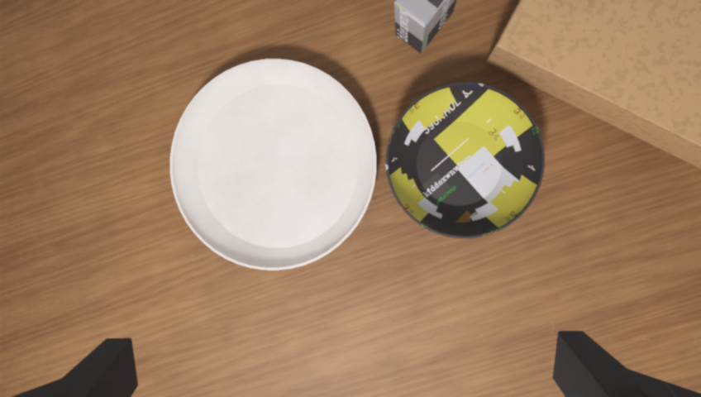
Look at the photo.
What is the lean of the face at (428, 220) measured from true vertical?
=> 29 deg
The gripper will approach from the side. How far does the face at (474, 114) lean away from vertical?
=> 44 deg
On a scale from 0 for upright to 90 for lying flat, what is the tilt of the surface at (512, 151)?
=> 43 deg
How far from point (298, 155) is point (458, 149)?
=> 10 cm
